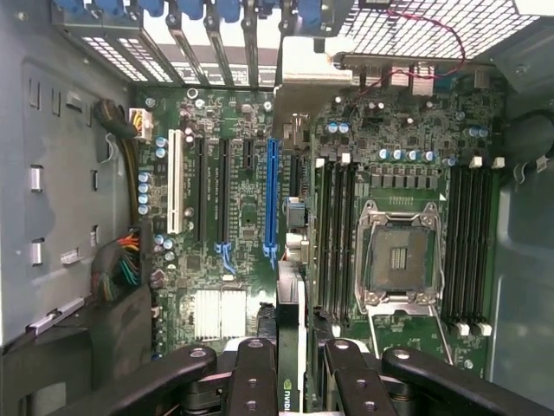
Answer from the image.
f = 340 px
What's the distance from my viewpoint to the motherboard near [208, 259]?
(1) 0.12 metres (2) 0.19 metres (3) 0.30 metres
(3) 0.30 metres
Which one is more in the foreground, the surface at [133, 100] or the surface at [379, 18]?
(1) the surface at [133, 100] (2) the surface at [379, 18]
(2) the surface at [379, 18]
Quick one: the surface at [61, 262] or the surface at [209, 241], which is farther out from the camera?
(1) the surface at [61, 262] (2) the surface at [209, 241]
(2) the surface at [209, 241]
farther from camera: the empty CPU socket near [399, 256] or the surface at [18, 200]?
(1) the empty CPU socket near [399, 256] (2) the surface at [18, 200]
(1) the empty CPU socket near [399, 256]
